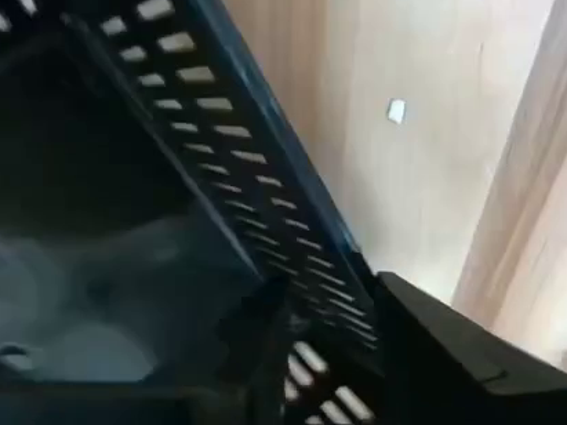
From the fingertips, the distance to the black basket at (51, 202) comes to 8.6 cm.
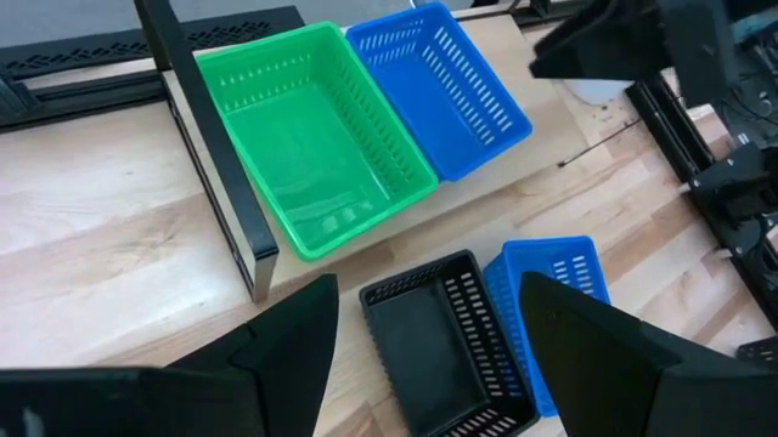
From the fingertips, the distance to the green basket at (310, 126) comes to 25.5 cm.
